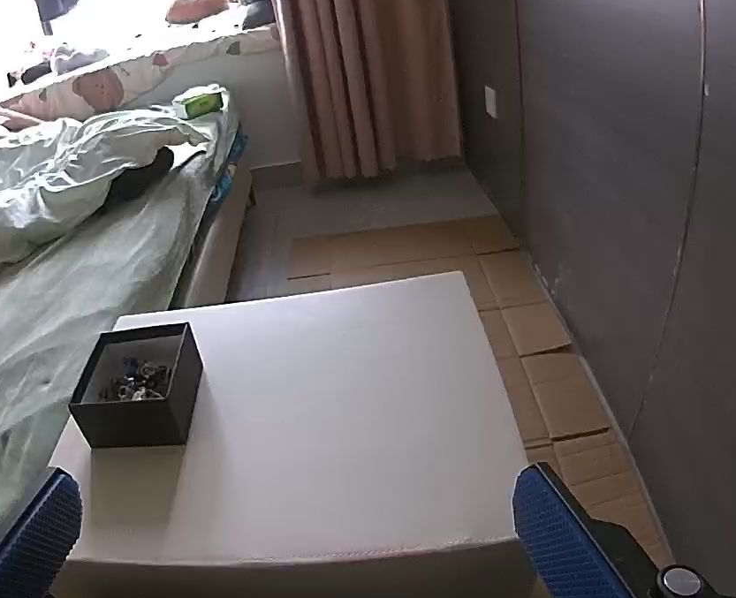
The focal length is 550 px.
Question: Guess how far point (565, 253) is from the lens. In centimetres, please.
Answer: Roughly 118.9 cm from the viewpoint.

Question: What is the depth value of point (102, 491) (centimetres)?
Answer: Roughly 41.4 cm.

Question: What's the z-distance of point (153, 186) from the camera (centimetres)?
Answer: 105.5 cm.

Question: Find out if point (315, 321) is farther than 28 cm from the camera
Answer: yep

Question: In this image, is point (146, 525) over 58 cm away from the camera?
Answer: nope

Question: What's the range from the camera to point (307, 451) (centimetres)?
Answer: Looks like 44.4 cm.

